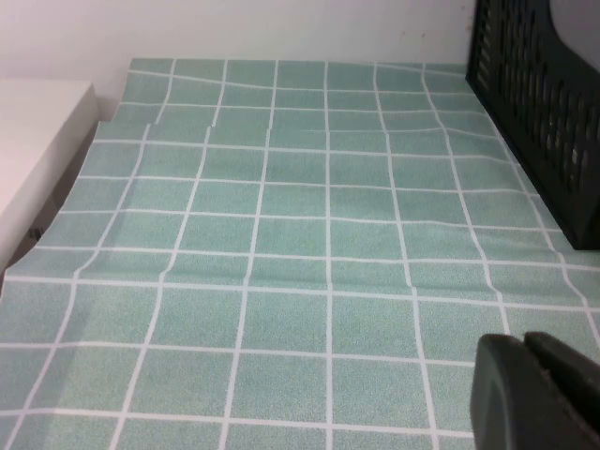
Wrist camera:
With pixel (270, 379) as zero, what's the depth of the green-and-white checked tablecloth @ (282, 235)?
My estimate is 91 millimetres.
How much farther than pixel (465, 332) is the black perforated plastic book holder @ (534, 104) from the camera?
It's 116 millimetres farther away.
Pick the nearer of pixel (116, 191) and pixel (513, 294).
The nearer one is pixel (513, 294).
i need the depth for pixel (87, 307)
Somewhere near 330 millimetres.
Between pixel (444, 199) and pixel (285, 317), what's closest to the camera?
The nearer one is pixel (285, 317).
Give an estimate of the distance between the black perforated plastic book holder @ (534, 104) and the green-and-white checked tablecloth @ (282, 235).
Looks like 221 millimetres.
